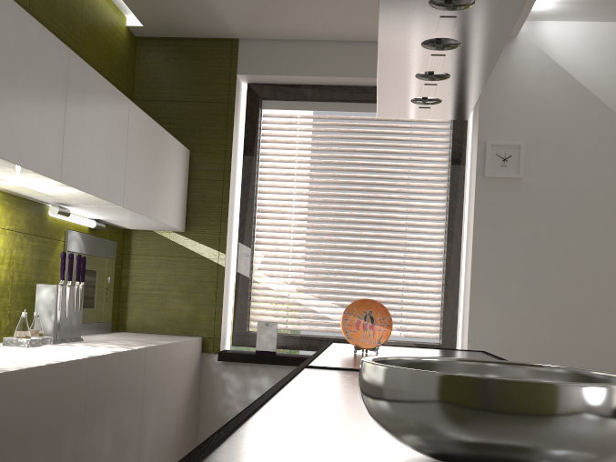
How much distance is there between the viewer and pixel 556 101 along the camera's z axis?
405 centimetres

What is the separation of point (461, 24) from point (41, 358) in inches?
58.6

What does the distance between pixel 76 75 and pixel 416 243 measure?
2233 mm

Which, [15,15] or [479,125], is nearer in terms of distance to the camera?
[15,15]

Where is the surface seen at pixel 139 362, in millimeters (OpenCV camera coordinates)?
(-645, 503, 3046)

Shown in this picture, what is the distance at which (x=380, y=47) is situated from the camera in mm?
2190

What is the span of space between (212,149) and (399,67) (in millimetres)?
2064

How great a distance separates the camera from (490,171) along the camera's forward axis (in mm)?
4028

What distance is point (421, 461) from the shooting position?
34.3 inches

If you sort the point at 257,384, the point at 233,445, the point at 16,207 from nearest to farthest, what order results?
the point at 233,445, the point at 16,207, the point at 257,384

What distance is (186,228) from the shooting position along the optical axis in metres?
4.25

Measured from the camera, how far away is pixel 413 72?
240 cm

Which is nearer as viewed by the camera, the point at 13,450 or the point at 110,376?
the point at 13,450

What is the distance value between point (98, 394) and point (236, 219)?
2001 mm

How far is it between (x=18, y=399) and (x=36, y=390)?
0.36ft

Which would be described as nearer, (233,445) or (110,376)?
(233,445)

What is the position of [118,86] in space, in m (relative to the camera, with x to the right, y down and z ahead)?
(-0.96, -0.73, 4.10)

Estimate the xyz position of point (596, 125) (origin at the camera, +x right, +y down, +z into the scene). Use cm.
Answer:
(140, -51, 402)

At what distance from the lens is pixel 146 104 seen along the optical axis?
4332 mm

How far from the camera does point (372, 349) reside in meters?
2.82

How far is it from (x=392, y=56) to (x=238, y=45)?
7.23ft

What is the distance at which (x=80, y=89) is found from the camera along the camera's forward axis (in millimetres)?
2688

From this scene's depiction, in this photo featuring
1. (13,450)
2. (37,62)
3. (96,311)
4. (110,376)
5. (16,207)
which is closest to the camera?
(13,450)
